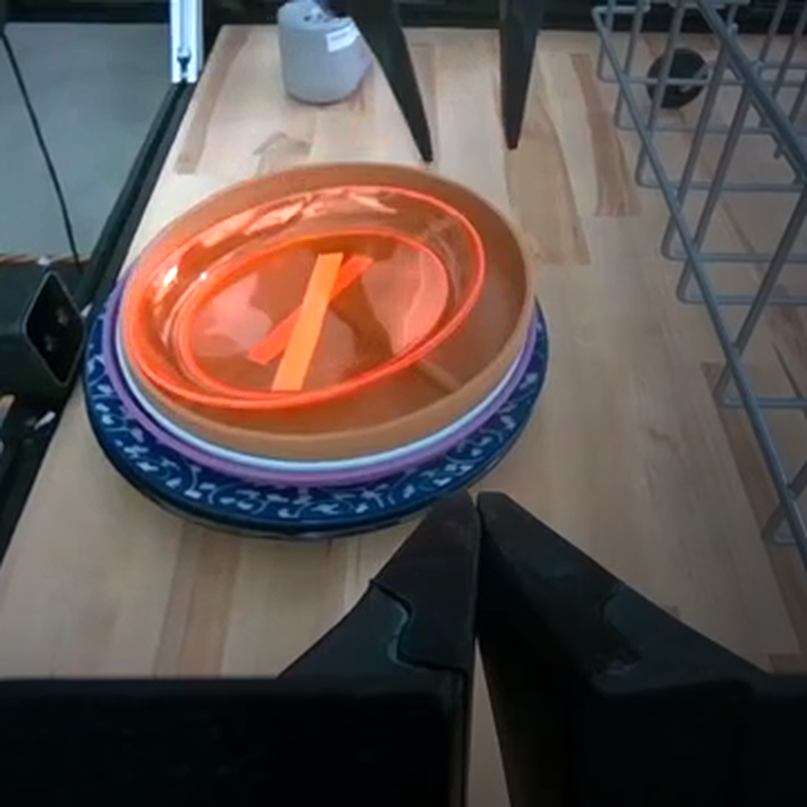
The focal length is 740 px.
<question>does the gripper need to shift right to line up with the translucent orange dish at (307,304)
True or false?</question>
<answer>false</answer>
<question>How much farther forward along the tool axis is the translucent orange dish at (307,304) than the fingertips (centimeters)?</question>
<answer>23.4 cm</answer>
